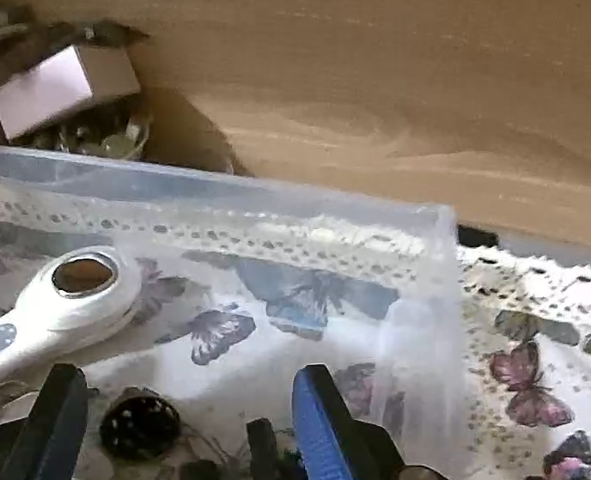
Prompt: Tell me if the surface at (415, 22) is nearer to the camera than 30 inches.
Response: yes

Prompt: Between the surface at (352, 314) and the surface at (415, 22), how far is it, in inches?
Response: 6.9 inches

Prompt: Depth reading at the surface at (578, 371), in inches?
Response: 9.9 inches

